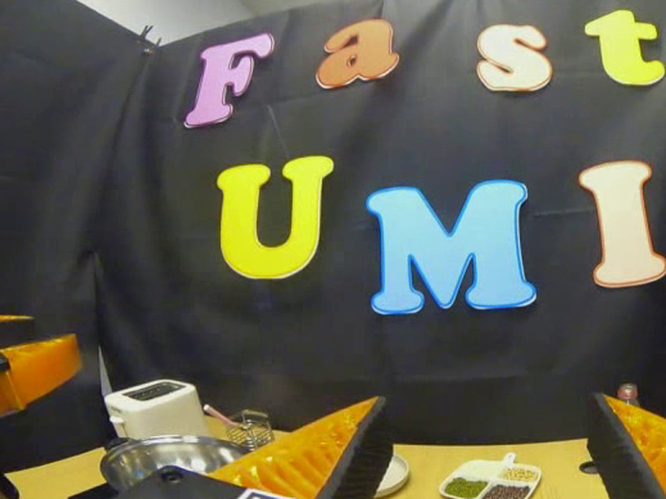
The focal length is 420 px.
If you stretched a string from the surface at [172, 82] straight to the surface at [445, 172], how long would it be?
Roughly 103.9 cm.
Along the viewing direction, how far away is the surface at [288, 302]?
Roughly 100.7 cm.
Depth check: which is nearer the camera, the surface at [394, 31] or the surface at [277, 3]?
The surface at [394, 31].
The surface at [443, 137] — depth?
Roughly 91.4 cm.
